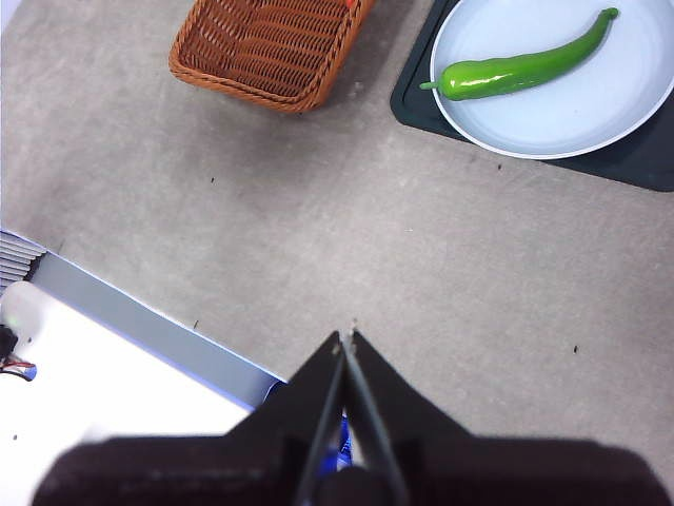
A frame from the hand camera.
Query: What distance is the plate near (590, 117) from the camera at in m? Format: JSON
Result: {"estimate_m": 0.399}
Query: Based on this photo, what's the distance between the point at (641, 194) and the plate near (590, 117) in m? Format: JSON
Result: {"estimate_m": 0.076}
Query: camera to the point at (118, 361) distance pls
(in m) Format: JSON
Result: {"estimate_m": 0.509}
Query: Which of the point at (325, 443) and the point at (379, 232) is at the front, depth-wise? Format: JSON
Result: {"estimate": "point at (325, 443)"}
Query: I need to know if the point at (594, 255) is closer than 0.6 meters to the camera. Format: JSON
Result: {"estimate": true}
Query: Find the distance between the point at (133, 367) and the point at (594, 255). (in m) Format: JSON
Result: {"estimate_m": 0.453}
